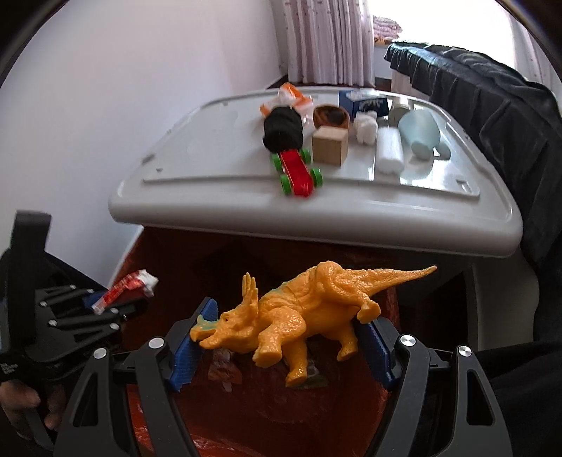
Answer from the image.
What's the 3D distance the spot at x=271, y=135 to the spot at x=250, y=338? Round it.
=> 9 inches
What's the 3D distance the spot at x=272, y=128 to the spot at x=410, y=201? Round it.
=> 7 inches
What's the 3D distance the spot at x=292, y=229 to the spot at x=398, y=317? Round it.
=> 5 inches
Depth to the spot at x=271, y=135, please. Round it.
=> 9 inches
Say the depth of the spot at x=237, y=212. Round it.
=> 8 inches
